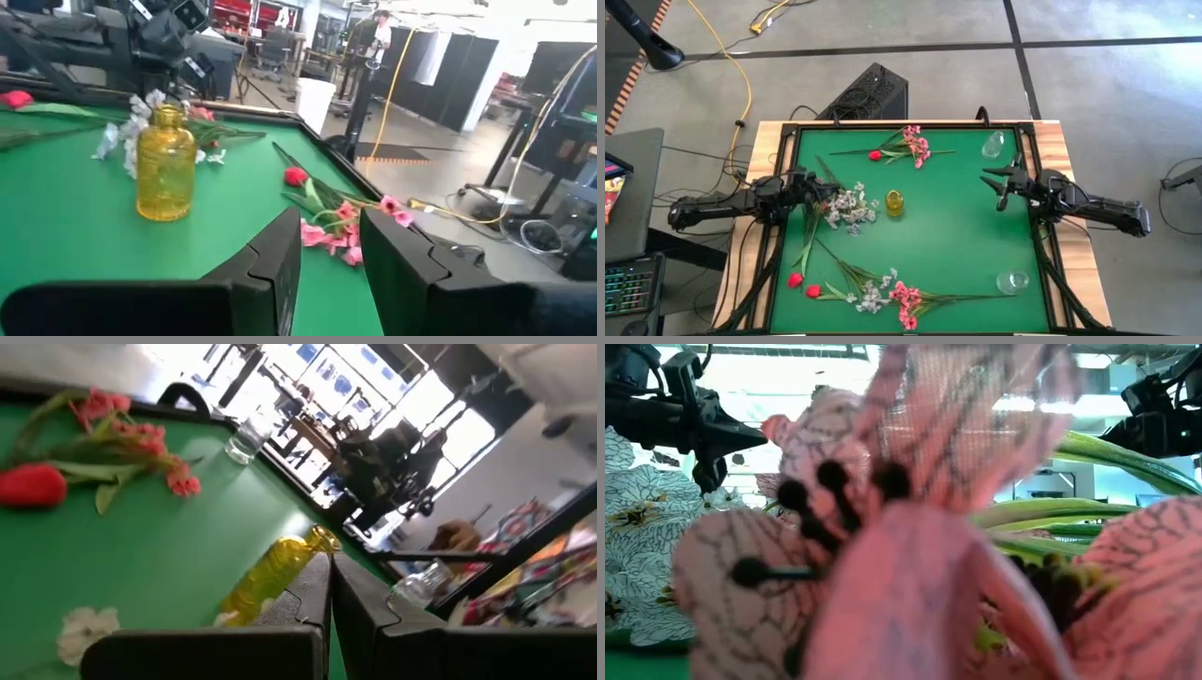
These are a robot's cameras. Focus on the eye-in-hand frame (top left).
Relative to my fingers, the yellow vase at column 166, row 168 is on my left.
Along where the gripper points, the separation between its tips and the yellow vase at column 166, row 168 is 20.7 cm.
